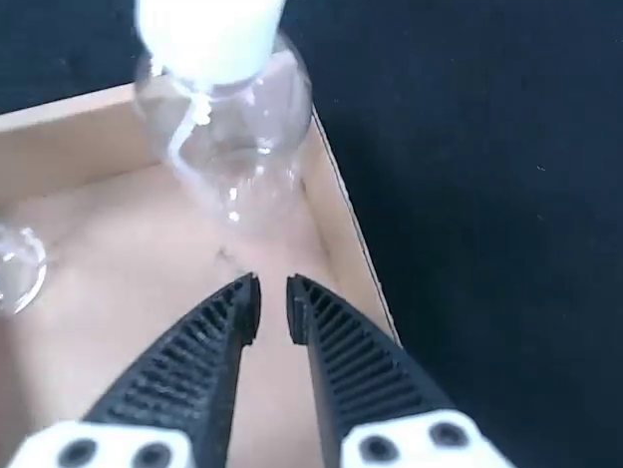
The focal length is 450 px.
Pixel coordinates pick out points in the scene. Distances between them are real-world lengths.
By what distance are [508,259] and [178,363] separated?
0.156 m

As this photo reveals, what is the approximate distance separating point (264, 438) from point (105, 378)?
0.213 ft

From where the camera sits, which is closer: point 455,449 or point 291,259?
point 455,449

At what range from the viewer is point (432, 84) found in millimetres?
217

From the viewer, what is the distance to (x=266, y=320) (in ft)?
0.592

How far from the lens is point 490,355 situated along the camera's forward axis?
19.1 centimetres

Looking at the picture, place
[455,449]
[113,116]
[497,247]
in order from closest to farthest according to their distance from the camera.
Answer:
1. [455,449]
2. [113,116]
3. [497,247]

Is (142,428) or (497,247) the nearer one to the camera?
(142,428)

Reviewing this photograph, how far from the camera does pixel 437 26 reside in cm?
22.3

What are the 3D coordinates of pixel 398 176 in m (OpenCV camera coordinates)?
(0.040, -0.026, 0.206)

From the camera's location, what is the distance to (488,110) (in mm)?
215

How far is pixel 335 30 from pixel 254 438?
0.605 ft

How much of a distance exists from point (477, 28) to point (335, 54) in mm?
73

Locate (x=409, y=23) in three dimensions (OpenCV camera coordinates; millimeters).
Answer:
(48, -103, 223)

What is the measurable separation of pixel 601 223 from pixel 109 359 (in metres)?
0.216

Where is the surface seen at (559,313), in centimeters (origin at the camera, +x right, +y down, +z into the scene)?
(10.6, 3.4, 19.5)

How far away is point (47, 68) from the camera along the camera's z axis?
196mm

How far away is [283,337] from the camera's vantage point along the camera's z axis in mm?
179

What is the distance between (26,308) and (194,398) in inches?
4.93

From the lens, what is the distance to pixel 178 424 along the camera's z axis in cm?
8.1

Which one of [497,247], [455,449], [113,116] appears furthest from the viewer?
[497,247]

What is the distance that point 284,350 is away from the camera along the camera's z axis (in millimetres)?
178

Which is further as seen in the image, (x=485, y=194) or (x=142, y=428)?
(x=485, y=194)
